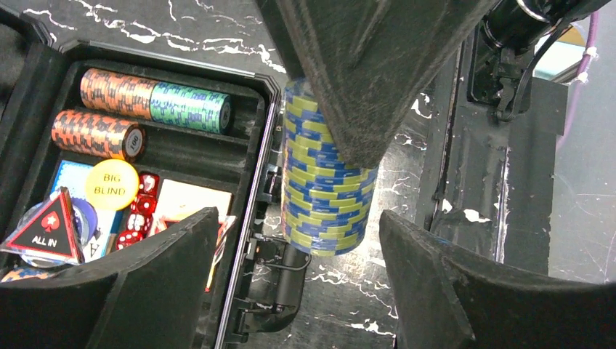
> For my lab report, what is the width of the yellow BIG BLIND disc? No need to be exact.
5 cm
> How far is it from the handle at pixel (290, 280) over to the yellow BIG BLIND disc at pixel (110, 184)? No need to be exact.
19 cm
